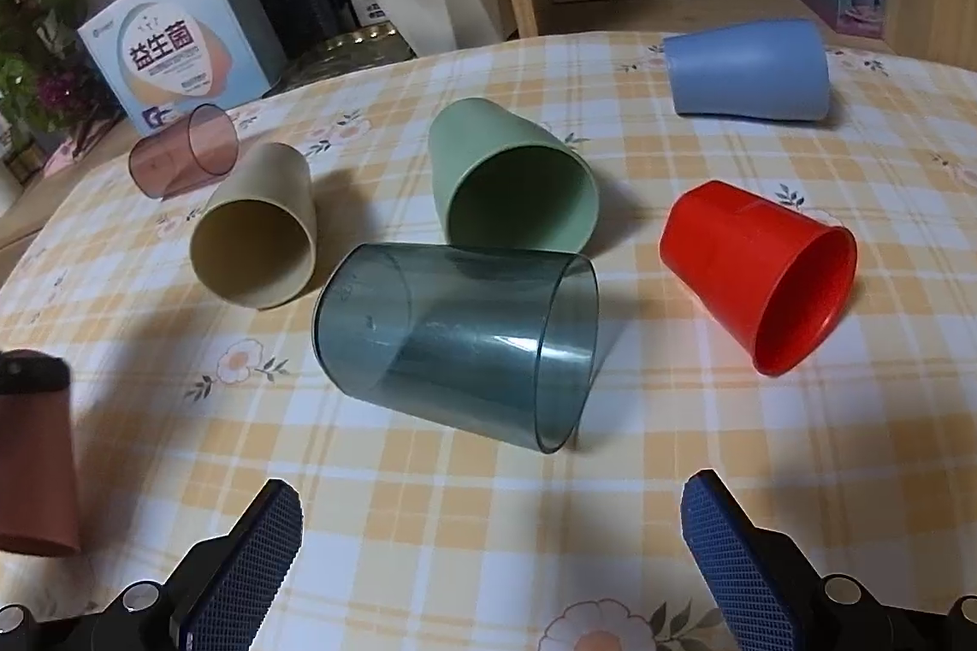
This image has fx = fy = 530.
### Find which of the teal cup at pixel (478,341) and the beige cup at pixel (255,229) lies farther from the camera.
beige cup

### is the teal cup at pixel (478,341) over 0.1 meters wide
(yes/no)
no

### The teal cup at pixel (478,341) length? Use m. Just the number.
0.108

